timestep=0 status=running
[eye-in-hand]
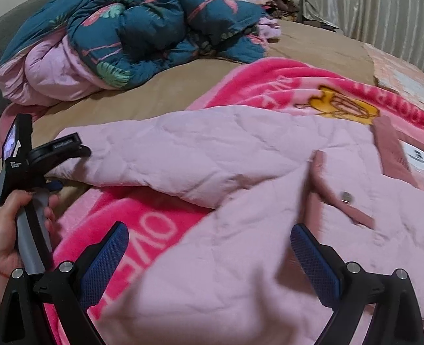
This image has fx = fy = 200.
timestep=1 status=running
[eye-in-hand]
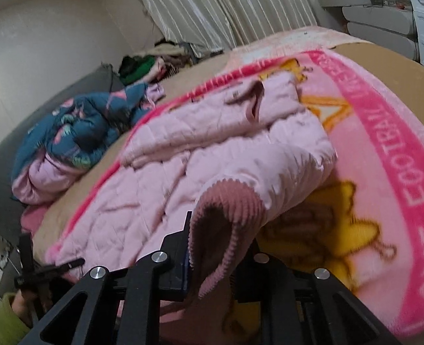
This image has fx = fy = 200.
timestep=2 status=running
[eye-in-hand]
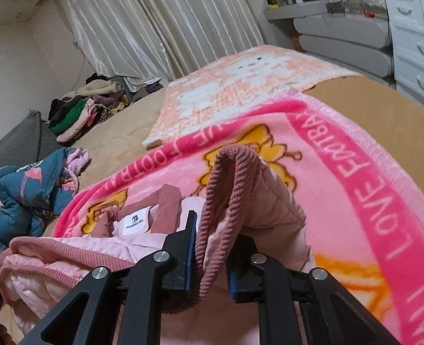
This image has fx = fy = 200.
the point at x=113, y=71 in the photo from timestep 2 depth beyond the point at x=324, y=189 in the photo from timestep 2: 186.8 cm
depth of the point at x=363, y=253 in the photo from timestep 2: 18.3 cm
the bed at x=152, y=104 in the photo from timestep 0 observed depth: 44.8 cm
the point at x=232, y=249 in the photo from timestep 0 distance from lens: 17.7 cm
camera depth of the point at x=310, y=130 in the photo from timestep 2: 37.1 cm
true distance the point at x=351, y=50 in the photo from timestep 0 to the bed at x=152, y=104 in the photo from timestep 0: 98.4 cm
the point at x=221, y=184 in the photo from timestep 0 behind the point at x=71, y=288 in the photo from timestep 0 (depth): 16.3 cm
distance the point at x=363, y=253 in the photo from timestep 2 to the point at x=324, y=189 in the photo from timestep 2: 12.1 cm
